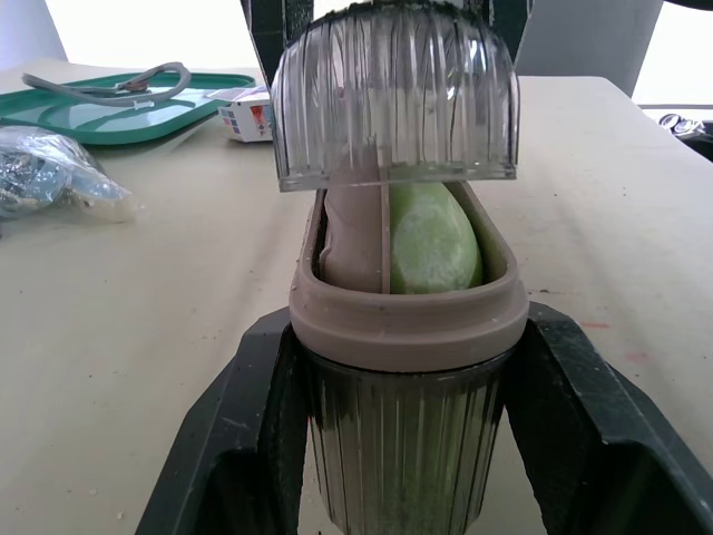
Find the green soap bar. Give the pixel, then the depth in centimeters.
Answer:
[433, 241], 7.5 centimeters

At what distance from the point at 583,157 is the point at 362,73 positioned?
12.73 inches

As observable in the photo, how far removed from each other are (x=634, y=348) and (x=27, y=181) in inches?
13.31

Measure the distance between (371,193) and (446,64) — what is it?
0.071 ft

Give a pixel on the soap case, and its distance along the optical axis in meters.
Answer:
[407,333], 0.063 meters

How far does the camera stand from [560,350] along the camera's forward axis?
6.6 centimetres

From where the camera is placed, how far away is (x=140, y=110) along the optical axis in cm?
43.6

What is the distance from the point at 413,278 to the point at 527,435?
0.116 ft

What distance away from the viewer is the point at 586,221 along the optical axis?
0.842 ft

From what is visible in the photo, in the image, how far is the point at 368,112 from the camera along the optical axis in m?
0.065

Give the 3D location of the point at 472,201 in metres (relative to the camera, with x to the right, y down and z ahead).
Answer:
(0.021, -0.013, 0.082)

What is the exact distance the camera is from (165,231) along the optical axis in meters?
0.257

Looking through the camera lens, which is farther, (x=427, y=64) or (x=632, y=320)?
(x=632, y=320)

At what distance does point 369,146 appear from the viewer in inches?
2.76

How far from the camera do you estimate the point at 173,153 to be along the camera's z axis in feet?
1.188

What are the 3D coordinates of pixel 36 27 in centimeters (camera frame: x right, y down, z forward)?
(-59.4, -44.1, 79.2)

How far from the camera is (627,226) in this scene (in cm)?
25.1

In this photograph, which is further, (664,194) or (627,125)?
(627,125)

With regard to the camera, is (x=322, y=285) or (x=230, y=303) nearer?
(x=322, y=285)
